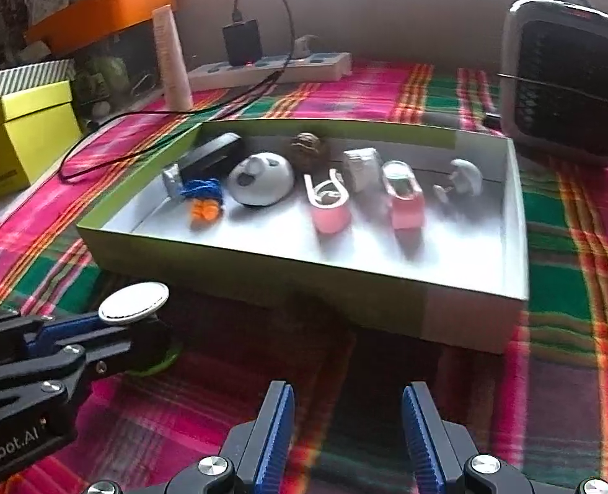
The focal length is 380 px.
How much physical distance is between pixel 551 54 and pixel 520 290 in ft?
0.700

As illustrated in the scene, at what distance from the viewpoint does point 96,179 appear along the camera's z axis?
0.350 meters

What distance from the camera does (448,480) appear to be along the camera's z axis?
2.53 inches

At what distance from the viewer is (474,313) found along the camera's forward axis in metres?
0.131

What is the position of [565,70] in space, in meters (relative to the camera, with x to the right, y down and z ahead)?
(0.188, -0.141, 0.214)

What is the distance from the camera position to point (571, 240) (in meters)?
0.187

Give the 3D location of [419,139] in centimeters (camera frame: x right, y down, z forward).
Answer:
(7.6, -7.5, 24.3)

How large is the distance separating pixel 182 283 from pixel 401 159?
16.7 cm

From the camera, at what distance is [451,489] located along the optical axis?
0.063m

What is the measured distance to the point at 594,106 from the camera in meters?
0.213

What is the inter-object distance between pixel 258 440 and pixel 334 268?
75 mm

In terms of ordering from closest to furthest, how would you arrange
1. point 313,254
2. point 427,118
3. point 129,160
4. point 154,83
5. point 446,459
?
point 446,459 < point 313,254 < point 427,118 < point 129,160 < point 154,83

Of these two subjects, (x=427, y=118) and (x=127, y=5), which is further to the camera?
(x=127, y=5)

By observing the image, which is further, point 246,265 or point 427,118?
point 427,118

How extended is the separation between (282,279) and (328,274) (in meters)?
0.023

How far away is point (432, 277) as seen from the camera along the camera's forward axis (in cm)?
17.9

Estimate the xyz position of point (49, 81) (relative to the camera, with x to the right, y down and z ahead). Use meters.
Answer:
(-0.379, -0.255, 0.432)

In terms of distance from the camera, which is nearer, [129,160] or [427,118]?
[427,118]

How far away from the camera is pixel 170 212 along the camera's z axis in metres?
0.261

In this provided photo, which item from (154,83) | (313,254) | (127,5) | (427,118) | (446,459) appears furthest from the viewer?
(154,83)

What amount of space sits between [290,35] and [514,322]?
62.3 cm

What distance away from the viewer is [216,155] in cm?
27.0

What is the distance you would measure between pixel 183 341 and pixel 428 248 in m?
0.134
